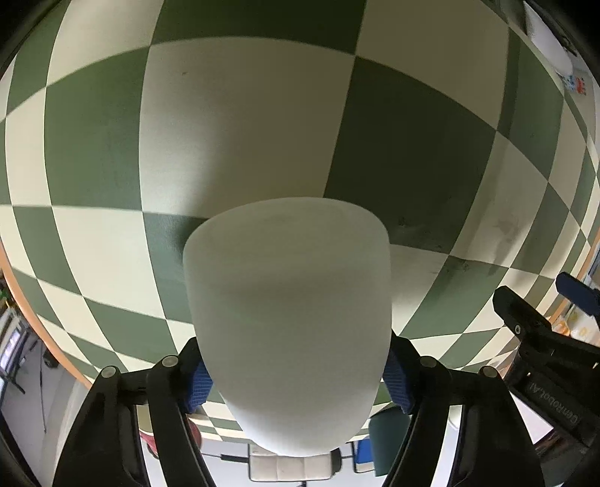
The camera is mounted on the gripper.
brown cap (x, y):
Can't see any brown cap.
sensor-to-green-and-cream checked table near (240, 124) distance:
9cm.
